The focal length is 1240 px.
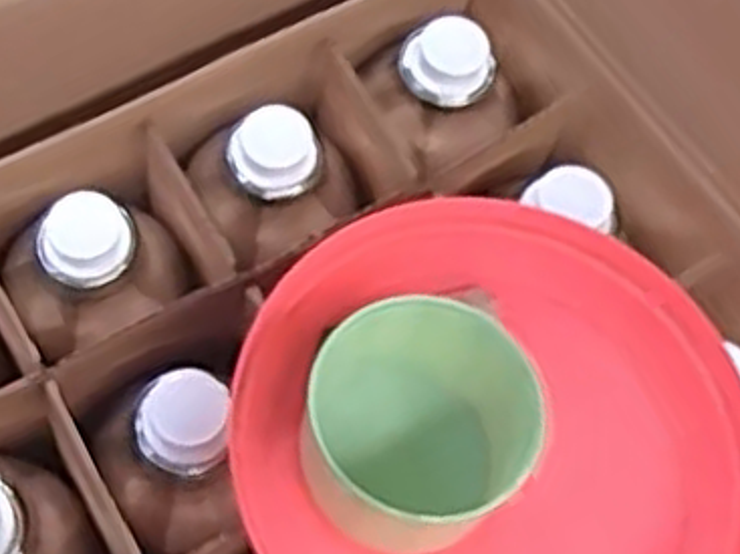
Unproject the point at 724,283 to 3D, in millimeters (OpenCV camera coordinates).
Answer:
(180, 2, 660)

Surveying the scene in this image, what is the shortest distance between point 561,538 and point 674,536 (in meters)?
0.049

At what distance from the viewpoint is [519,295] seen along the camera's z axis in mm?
608

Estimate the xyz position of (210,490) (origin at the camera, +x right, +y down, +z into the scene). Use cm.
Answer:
(-7.9, 10.5, 61.3)

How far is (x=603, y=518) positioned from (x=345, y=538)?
4.58 inches

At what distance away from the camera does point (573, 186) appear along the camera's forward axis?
65.1 centimetres

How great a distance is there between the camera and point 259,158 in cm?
64.8

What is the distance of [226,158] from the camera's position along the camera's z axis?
2.203 ft

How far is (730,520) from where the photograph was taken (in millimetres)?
559

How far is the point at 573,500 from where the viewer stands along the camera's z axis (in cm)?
58.7

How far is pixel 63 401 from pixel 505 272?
0.732 ft

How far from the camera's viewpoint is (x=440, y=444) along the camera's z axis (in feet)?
1.910

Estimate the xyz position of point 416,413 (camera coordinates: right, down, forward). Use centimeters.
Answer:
(2.0, 6.2, 58.0)

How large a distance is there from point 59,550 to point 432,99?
1.035 ft

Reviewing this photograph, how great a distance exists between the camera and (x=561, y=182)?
25.72 inches

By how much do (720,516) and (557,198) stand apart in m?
0.178

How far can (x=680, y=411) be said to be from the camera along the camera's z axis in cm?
58.1
